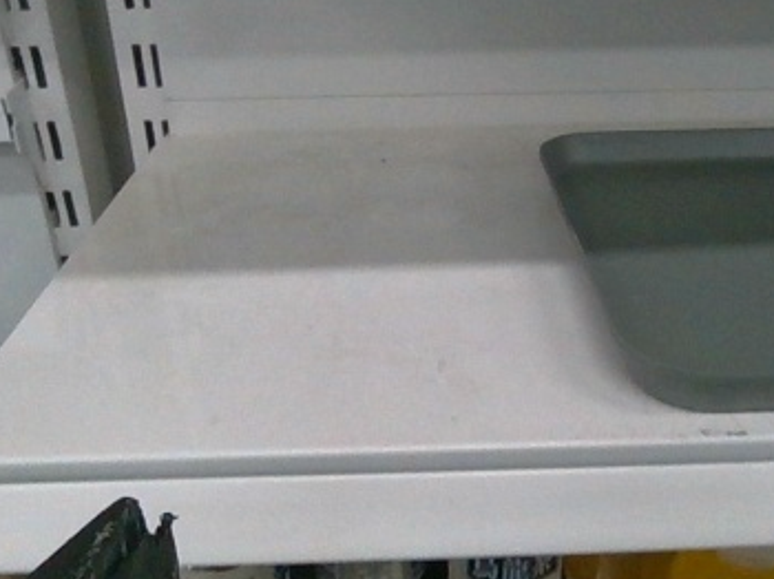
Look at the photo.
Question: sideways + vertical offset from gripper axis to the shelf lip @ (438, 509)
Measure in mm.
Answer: 5 mm left and 131 mm down.

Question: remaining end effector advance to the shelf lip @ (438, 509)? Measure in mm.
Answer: 142 mm forward.

